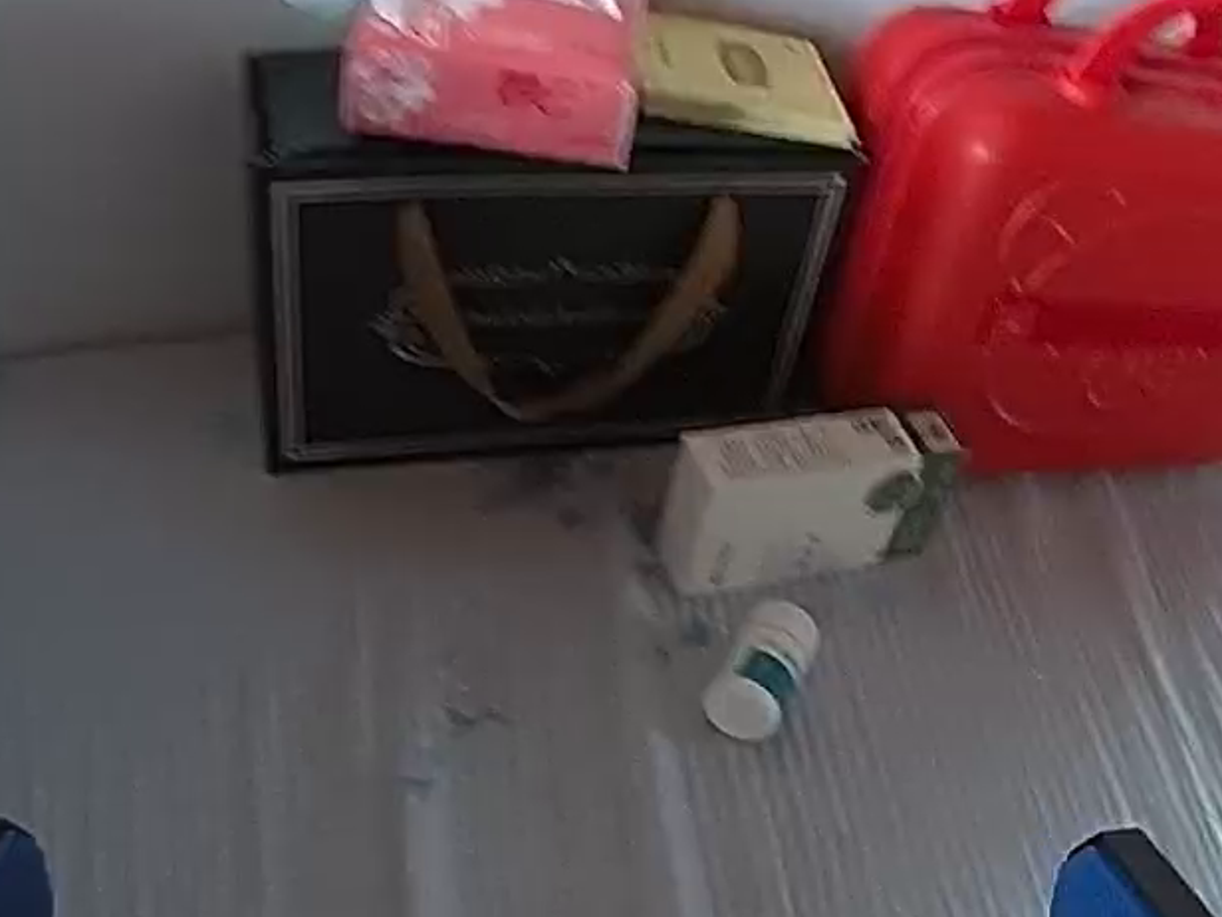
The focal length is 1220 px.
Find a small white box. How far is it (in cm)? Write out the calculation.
Position in the image: (792, 495)
Endpoints: (662, 518), (932, 483)
Span in the image = sqrt((932 - 662)^2 + (518 - 483)^2) = 272 px
Real span ≈ 13.3 cm
Depth = focal length * real span / span in the image = 1220 * 13.3 / 272 = 59.7 cm
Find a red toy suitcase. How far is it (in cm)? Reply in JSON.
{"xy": [1099, 253], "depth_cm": 53.3}
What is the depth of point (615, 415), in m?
0.618
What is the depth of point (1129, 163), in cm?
50.4
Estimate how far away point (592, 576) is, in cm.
58.2
